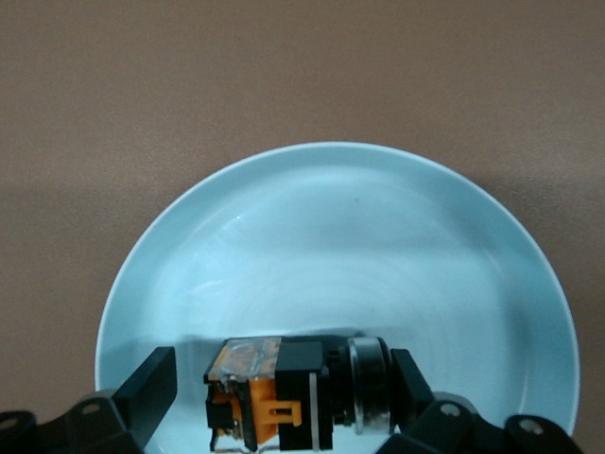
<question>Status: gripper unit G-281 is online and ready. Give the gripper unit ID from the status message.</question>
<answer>G-281</answer>
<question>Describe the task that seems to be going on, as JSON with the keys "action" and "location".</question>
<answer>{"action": "picking up or placing a small device", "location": "plate"}</answer>
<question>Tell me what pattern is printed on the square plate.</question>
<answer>The plate is round and plain.</answer>
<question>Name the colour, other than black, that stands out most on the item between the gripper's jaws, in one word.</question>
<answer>Orange</answer>
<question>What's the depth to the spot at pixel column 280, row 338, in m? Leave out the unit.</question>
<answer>0.152</answer>
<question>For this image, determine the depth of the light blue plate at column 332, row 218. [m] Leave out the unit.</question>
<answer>0.147</answer>
